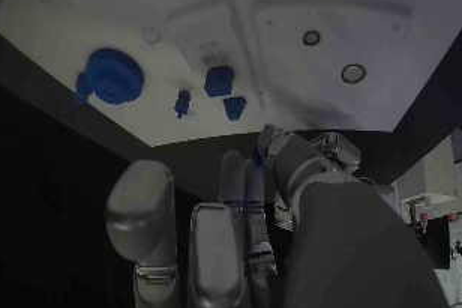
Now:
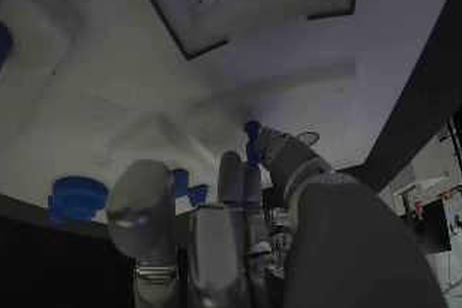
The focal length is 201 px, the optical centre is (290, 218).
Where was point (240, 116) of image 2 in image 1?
[305, 22]
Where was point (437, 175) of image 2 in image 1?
[447, 192]
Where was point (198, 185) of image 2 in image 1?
[238, 97]
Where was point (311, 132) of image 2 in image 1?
[359, 66]
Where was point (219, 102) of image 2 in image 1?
[291, 1]
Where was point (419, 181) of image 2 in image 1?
[428, 193]
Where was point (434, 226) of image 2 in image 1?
[434, 243]
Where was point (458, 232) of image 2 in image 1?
[457, 257]
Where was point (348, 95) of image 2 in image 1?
[401, 37]
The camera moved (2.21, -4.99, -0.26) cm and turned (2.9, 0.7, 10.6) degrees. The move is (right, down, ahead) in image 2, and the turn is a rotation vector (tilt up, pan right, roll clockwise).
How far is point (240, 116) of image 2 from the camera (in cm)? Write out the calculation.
Same point in image 1: (305, 22)
Lens distortion: too large to triangulate
Depth: about 12.3 cm
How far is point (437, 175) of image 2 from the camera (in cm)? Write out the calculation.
Same point in image 1: (447, 192)
Lens distortion: too large to triangulate
Depth: about 141.5 cm
